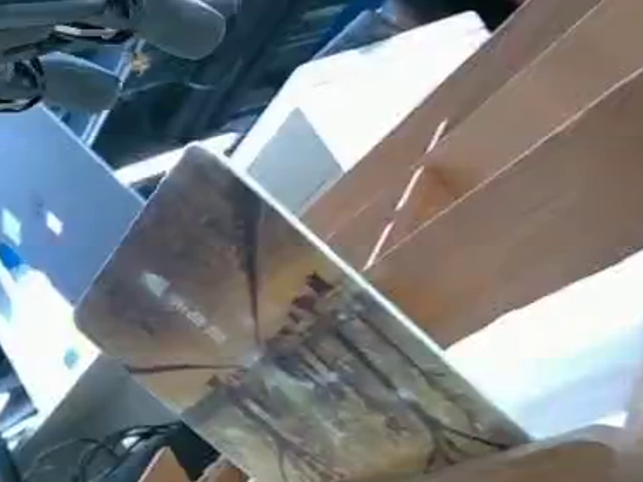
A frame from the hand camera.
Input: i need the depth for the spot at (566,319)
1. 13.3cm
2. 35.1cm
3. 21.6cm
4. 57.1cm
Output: 1
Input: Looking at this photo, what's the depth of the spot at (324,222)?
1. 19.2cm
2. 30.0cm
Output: 2
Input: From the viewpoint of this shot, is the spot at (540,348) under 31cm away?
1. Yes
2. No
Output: 1
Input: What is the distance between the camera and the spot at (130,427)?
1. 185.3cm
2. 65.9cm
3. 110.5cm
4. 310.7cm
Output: 3
